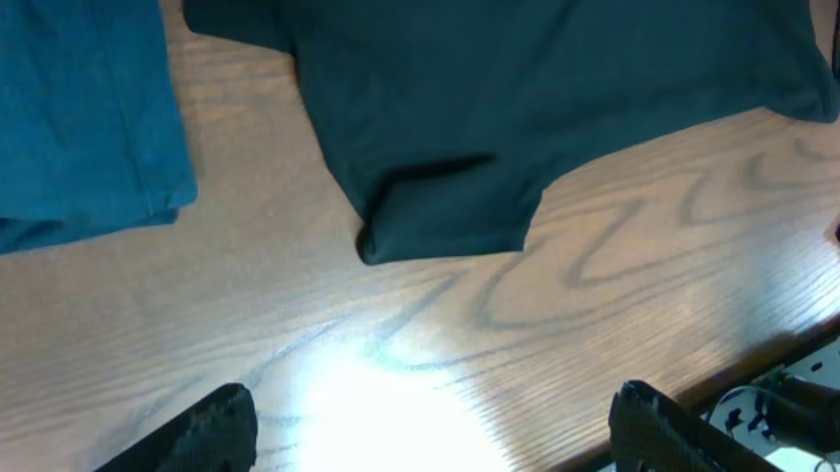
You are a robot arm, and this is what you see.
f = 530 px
<question>Which way should I jog the tool to line it up with the black fabric at column 508, row 51, left or right? Answer in a sentence.</question>
<answer>That's right.</answer>
<question>vertical gripper-frame offset to the black fabric at column 508, row 51? Measure in metres. Tell me briefly.</question>
<answer>Just 0.002 meters up.</answer>
<question>find the forward offset of the black fabric at column 508, row 51 from the fingertips along the gripper's axis
Measure in metres. Tell me briefly.</question>
<answer>Estimated 0.424 meters.</answer>
